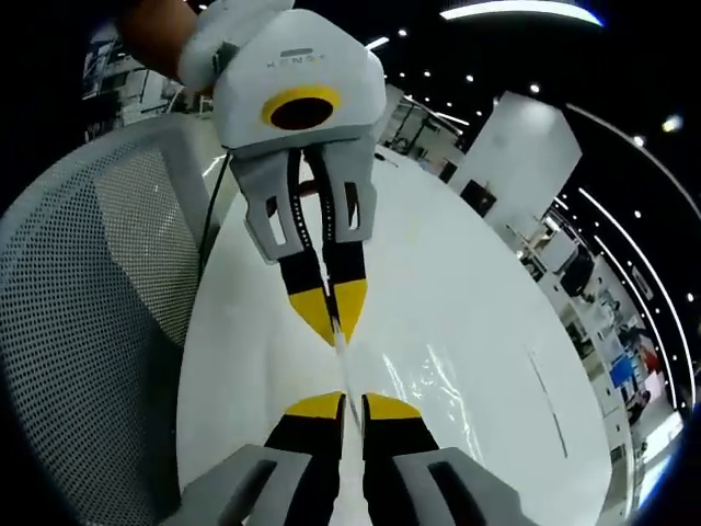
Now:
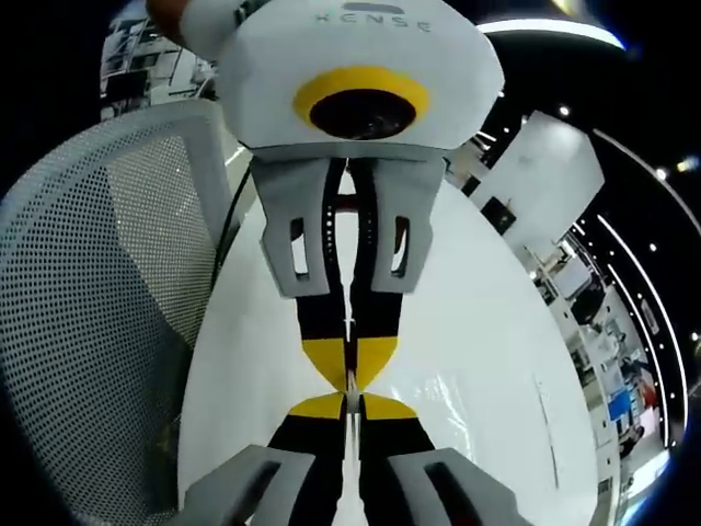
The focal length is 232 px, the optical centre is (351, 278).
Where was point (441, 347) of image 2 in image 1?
[427, 324]
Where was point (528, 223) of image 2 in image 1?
[508, 202]
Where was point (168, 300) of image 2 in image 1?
[157, 304]
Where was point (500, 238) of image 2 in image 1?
[480, 219]
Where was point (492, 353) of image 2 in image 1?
[481, 327]
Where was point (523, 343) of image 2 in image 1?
[512, 316]
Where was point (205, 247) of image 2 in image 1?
[189, 250]
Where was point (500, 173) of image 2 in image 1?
[475, 157]
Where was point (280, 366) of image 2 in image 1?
[269, 352]
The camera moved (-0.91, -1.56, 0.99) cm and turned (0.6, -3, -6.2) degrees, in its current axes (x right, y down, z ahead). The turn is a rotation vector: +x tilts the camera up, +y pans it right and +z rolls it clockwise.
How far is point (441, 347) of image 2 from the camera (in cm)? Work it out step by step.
Match in image 1: (427, 324)
Lens distortion: too large to triangulate
Estimated depth ~ 28.8 cm
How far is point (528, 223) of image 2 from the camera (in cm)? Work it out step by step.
Match in image 1: (508, 202)
Lens distortion: too large to triangulate
Estimated depth ~ 188.0 cm
